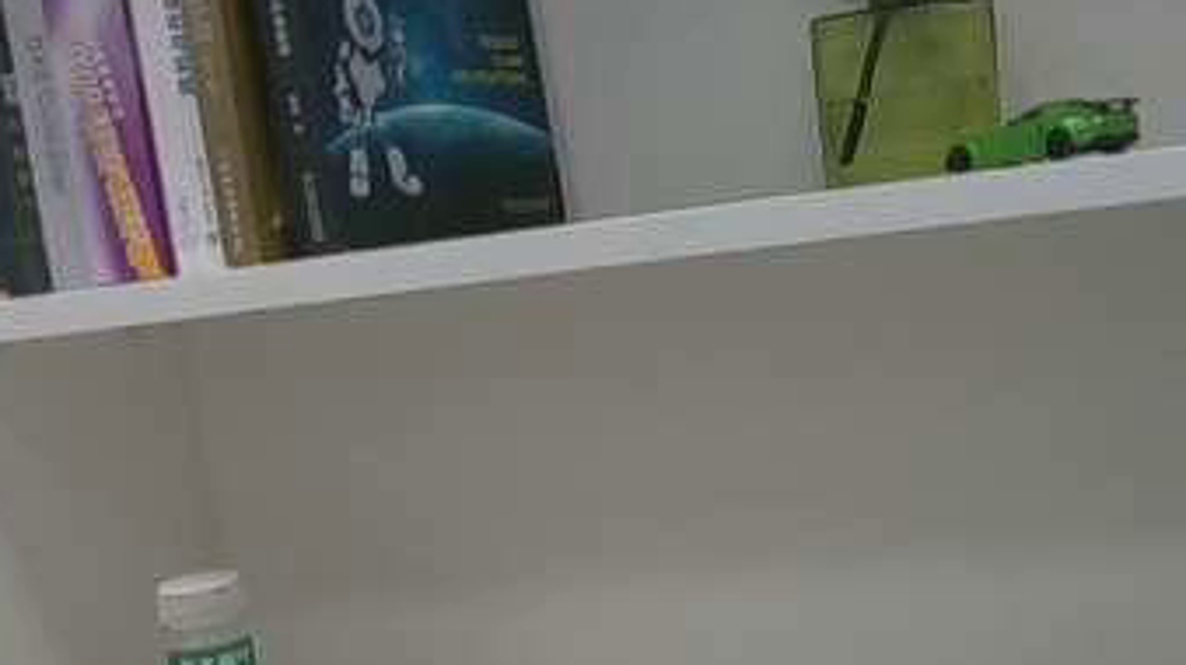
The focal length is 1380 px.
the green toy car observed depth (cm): 51.8
